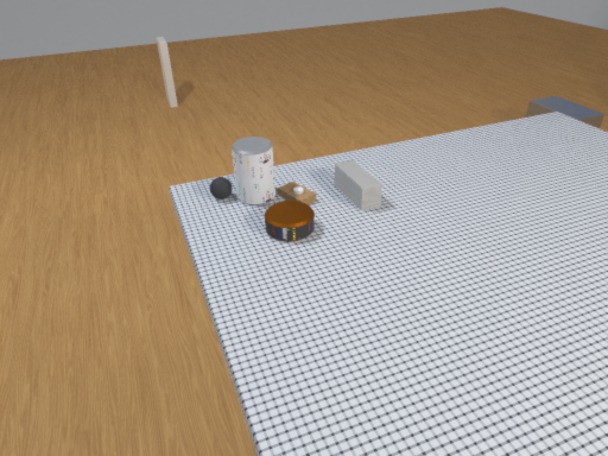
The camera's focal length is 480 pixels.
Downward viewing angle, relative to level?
Roughly 33°.
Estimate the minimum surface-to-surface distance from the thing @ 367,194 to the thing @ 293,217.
Roughly 0.097 metres.
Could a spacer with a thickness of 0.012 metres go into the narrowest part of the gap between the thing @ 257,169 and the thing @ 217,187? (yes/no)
No.
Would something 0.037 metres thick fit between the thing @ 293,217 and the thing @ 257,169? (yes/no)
Yes.
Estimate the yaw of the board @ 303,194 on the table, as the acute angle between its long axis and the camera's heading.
Roughly 40°.
